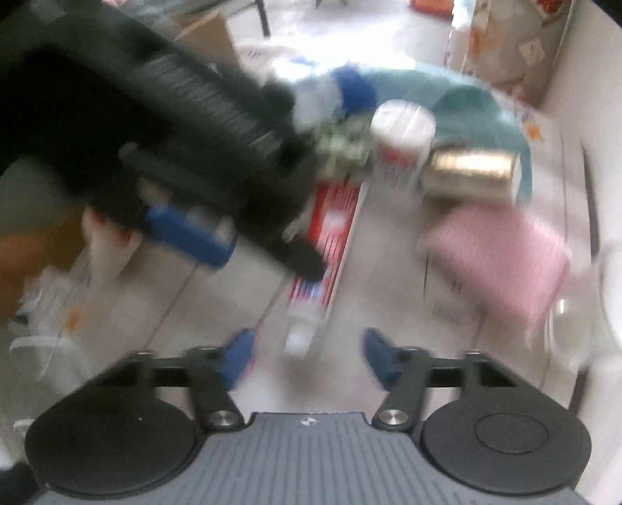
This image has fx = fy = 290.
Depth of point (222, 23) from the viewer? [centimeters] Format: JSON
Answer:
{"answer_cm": 26.6}
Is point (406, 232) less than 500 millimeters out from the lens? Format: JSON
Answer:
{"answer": true}
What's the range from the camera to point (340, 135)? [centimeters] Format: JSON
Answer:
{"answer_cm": 23.6}
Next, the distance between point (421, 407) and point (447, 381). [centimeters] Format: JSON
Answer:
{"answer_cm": 2.7}
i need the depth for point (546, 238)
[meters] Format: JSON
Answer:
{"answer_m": 0.166}
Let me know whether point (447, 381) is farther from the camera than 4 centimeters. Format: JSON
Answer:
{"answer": true}
